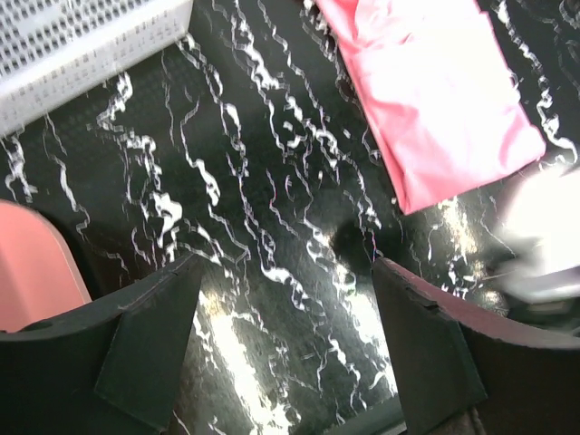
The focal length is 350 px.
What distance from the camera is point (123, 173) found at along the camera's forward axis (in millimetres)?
387

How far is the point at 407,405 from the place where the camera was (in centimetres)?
10.8

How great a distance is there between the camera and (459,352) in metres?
0.076

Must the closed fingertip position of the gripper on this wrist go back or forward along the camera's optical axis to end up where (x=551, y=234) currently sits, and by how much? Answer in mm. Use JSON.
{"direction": "forward", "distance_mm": 26}

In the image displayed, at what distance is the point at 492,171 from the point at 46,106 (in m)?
0.505

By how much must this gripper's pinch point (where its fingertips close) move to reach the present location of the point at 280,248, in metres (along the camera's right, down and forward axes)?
(-0.010, 0.012, 0.245)

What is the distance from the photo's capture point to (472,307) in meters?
0.092

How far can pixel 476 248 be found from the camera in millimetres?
413

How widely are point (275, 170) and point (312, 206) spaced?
5.8 cm

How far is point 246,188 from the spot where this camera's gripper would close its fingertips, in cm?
25.9

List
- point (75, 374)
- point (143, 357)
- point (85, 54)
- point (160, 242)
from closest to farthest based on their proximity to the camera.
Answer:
point (75, 374), point (143, 357), point (85, 54), point (160, 242)

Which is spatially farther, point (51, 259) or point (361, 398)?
point (361, 398)

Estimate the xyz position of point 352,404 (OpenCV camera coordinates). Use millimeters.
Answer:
(67, 201, 384)

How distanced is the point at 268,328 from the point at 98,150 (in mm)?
271

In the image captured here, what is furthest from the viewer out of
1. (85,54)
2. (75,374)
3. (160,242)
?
(160,242)

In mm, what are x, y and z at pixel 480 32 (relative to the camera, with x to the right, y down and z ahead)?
(237, -236, 437)

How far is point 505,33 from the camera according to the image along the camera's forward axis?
1.463 feet

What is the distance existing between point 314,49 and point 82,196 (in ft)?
1.031

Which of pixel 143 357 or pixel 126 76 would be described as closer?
pixel 143 357

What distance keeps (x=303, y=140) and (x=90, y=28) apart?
0.272m

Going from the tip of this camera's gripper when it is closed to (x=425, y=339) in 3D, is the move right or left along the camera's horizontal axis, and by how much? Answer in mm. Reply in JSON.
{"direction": "right", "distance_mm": 38}

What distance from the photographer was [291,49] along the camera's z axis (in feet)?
1.376

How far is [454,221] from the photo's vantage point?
16.29 inches

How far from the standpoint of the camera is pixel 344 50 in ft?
1.367

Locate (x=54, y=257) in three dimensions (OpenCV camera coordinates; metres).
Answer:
(-0.233, 0.036, 0.344)

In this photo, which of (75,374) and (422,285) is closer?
(75,374)

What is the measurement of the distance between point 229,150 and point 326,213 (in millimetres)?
131
